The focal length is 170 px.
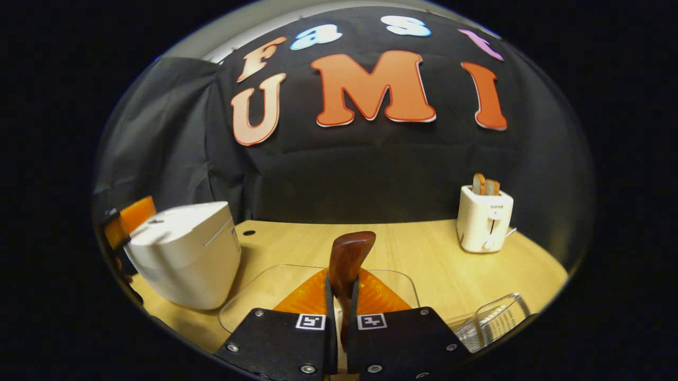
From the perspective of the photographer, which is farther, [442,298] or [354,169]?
[354,169]

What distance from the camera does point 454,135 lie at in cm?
40.3

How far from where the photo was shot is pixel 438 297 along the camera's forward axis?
0.676 feet

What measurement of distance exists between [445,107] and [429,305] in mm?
569

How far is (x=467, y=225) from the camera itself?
0.327 m

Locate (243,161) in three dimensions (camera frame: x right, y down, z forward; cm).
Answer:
(-42.4, -16.6, 63.8)

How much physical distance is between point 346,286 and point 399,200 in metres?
0.471

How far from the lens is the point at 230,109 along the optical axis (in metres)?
0.576

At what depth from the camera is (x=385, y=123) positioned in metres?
0.444

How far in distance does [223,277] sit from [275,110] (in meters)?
0.600

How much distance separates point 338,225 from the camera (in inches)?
24.11

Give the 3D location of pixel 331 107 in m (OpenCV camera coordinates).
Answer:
(-0.028, -0.309, 0.460)

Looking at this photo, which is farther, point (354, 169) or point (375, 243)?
point (354, 169)

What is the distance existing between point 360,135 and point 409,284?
45.8cm

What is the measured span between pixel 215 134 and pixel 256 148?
0.367 m

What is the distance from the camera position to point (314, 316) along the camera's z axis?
0.064m

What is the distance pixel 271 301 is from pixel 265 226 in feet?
1.504

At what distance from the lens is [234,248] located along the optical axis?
0.335m

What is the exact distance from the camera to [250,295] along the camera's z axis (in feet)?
0.813

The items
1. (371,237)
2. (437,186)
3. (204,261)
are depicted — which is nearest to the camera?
(371,237)

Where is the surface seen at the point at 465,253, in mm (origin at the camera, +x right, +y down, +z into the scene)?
(313, 169, 314)

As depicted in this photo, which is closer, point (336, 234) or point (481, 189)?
point (481, 189)

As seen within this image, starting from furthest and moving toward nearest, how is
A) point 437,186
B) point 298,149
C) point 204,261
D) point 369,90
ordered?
point 298,149
point 437,186
point 369,90
point 204,261
